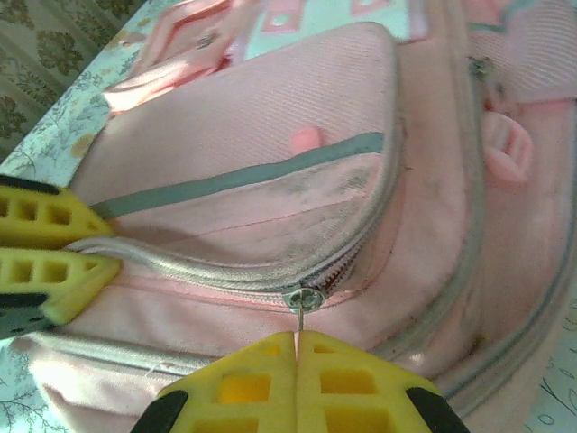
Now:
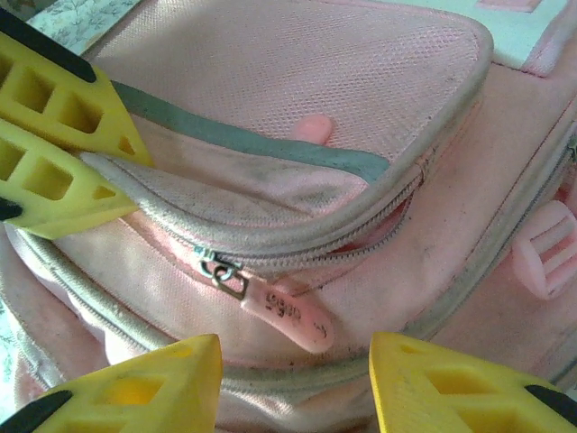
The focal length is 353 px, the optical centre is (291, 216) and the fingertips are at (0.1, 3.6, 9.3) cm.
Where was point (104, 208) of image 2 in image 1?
[96, 274]
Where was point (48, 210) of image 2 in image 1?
[61, 288]
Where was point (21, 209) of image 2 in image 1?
[45, 295]
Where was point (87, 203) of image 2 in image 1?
[83, 275]
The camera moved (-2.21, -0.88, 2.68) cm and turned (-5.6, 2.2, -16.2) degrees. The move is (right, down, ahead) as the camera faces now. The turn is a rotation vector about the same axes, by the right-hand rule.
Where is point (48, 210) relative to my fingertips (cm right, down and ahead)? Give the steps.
In image 1: (61, 288)
Lens distortion: small
With the camera's turn undone = (61, 288) rotated by (5.6, -2.2, 16.2) degrees = (36, 185)
Parallax in y = 185 - 210 = -25 px
Pixels from centre = 185 - 216 = -31 px
Depth = (focal length * move down - pixels from centre * move ahead) / parallax = (353 * (-0.88) - (-31) * 2.68) / (-25) = (-310.64 - (-83.08)) / (-25) = -227.56 / (-25) = 9.1 cm
Right of the camera = (x - centre x) * depth / focal length = (48 - 291) * 9.1 / 353 = -6.3 cm
Down from the camera = (y - centre y) * depth / focal length = (210 - 216) * 9.1 / 353 = -0.2 cm
From the fingertips = (right, down, depth) - fingertips = (-6.3, -0.2, 9.1) - (0.1, 3.6, 9.3) = (-6.4, -3.8, -0.2) cm
Between the fingers? no
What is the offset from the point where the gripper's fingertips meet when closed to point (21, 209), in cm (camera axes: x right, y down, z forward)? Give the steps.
In image 1: (45, 295)
Lens distortion: small
With the camera's turn undone = (45, 295) rotated by (5.6, -2.2, 16.2) degrees = (19, 187)
Parallax in y = 187 - 209 = -22 px
Pixels from centre = 187 - 216 = -29 px
Depth = (focal length * move down - pixels from centre * move ahead) / parallax = (353 * (-0.88) - (-29) * 2.68) / (-22) = (-310.64 - (-77.72)) / (-22) = -232.92 / (-22) = 10.6 cm
Right of the camera = (x - centre x) * depth / focal length = (21 - 291) * 10.6 / 353 = -8.1 cm
Down from the camera = (y - centre y) * depth / focal length = (209 - 216) * 10.6 / 353 = -0.2 cm
From the fingertips = (right, down, depth) - fingertips = (-8.1, -0.2, 10.6) - (0.1, 3.6, 9.3) = (-8.2, -3.8, 1.3) cm
Between the fingers? no
